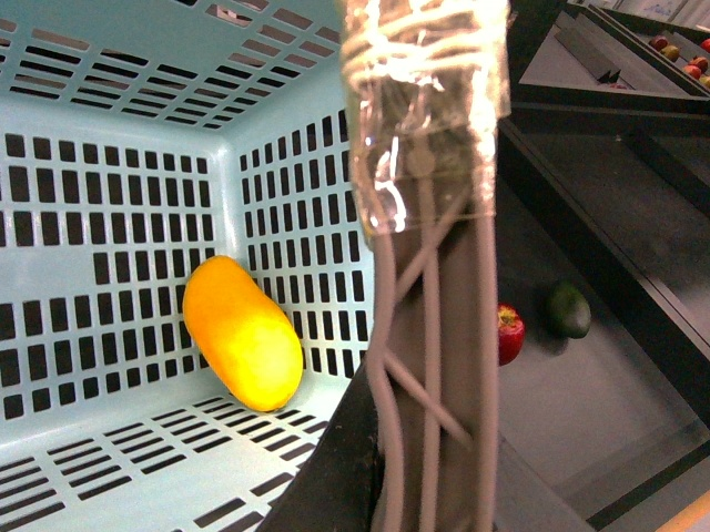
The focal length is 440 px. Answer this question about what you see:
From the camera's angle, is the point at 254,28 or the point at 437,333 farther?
the point at 254,28

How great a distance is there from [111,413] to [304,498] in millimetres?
276

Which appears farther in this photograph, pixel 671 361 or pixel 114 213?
pixel 671 361

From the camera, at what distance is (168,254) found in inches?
12.25

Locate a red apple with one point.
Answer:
(507, 334)

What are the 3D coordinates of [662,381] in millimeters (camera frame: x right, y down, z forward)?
(500, 178, 711)

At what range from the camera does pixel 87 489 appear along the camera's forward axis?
0.218 m

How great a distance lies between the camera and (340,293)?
281 millimetres

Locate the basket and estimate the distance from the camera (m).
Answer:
(112, 222), 0.287 m

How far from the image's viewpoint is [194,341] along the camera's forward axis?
1.053 feet

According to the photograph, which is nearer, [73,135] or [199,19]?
[199,19]

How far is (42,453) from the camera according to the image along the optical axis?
0.253m

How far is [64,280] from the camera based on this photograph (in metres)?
0.269

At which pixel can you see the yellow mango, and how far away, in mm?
[242,334], 284 mm

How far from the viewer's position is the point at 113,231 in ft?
0.944

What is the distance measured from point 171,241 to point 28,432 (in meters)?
0.143

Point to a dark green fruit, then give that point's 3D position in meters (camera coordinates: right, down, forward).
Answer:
(568, 311), at (0.331, 0.062, 0.683)

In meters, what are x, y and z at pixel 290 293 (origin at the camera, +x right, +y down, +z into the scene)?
(-0.046, 0.015, 0.313)

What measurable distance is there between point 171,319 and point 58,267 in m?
0.077

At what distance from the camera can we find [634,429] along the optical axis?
62.7 centimetres

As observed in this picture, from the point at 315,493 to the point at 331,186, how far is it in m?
0.228
